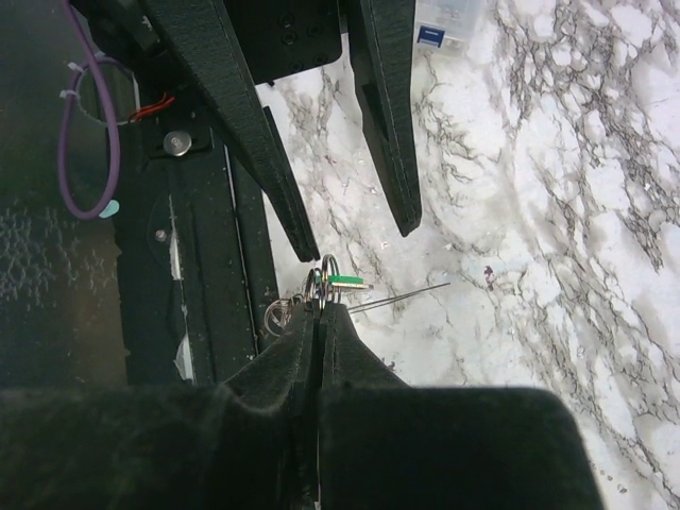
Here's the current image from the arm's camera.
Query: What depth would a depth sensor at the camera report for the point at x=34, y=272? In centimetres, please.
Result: 41.7 cm
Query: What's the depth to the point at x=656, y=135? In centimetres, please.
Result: 44.6 cm
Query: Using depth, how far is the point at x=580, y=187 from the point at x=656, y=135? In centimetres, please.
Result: 10.8 cm
